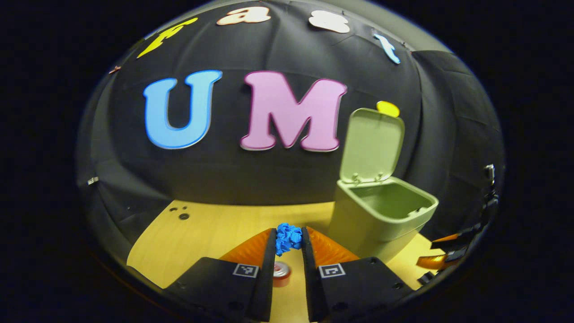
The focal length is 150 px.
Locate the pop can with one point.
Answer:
[280, 272]

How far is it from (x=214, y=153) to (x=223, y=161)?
1.92 inches

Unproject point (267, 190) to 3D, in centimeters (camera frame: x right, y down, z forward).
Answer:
(-8.2, 12.1, 58.8)

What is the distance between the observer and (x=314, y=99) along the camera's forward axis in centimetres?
45.0

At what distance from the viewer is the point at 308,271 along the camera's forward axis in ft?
0.204

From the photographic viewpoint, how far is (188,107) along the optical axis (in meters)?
0.372

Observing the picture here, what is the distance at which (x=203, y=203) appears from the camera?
0.574 m

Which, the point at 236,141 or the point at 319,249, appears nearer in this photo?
the point at 319,249

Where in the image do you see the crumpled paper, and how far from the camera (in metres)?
(288, 237), 0.120 metres

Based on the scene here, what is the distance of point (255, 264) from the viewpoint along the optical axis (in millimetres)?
69

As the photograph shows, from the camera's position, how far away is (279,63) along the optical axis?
0.377m

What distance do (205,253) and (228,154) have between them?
0.399 meters

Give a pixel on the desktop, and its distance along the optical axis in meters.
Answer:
(210, 233), 0.415 meters

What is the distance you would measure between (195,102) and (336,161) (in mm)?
574

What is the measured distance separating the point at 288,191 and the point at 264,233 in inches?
18.81

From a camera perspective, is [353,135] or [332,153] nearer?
[353,135]

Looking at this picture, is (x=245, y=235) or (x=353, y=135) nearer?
(x=353, y=135)

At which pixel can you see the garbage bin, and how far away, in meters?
[381,220], 0.158 meters

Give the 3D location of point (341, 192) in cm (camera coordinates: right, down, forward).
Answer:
(11.2, 6.3, 27.9)

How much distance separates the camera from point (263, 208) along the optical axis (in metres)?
0.622

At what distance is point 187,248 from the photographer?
1.014ft
